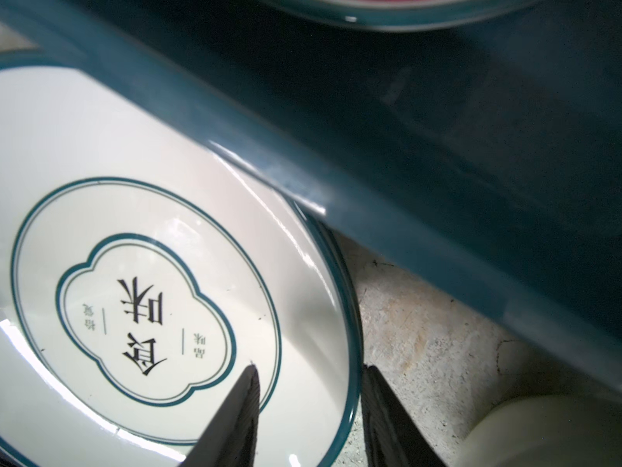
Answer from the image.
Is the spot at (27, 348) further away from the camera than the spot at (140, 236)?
yes
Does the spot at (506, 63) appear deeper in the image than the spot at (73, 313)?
no
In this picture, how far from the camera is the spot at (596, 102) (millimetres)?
89
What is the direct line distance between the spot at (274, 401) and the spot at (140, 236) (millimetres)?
89
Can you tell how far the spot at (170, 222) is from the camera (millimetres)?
101
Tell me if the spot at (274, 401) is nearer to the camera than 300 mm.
yes
